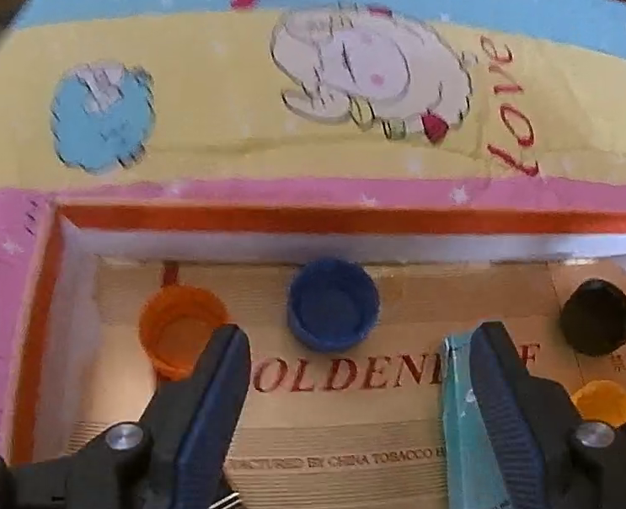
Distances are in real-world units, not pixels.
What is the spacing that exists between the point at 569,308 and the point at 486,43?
0.19 meters

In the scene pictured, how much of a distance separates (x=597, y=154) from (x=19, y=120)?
0.30m

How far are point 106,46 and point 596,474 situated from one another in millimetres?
286

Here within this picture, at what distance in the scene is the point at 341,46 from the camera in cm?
26.4

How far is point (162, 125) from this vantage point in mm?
224

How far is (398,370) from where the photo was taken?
169 mm

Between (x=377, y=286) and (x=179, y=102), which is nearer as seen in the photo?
(x=377, y=286)

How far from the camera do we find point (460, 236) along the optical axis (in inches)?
7.08

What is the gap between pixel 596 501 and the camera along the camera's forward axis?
0.202 feet

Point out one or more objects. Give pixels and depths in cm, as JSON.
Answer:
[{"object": "teal lighter", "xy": [478, 473], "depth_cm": 13.9}, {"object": "cartoon cloth", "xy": [369, 85], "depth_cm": 24.9}]

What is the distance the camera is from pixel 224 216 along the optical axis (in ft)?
0.54

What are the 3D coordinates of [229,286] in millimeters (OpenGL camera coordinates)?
(-29, -12, -180)

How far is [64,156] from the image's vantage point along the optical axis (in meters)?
0.21

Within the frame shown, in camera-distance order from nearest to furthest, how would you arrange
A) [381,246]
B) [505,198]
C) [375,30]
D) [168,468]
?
[168,468]
[381,246]
[505,198]
[375,30]

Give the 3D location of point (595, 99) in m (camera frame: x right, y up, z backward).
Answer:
(0.173, 0.093, -0.274)

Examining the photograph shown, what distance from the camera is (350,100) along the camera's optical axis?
24.2 centimetres

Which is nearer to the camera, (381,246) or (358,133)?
(381,246)

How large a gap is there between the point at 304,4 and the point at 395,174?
141 mm
